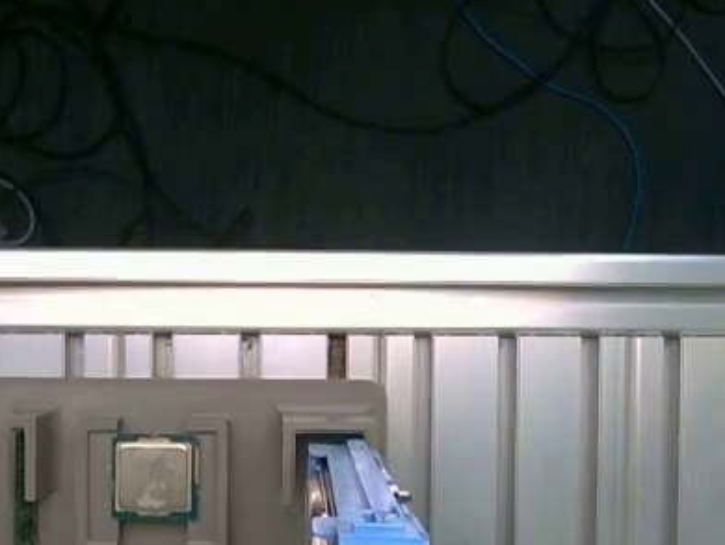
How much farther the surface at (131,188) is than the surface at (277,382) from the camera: 81.2 cm.
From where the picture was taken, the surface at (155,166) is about 114.3 cm away.
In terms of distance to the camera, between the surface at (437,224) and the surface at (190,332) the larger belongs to the surface at (437,224).
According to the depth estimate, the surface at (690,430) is 34.9 cm from the camera.
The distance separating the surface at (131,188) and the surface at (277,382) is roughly 89.1 cm.
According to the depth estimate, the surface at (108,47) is 114.9 cm from the camera.
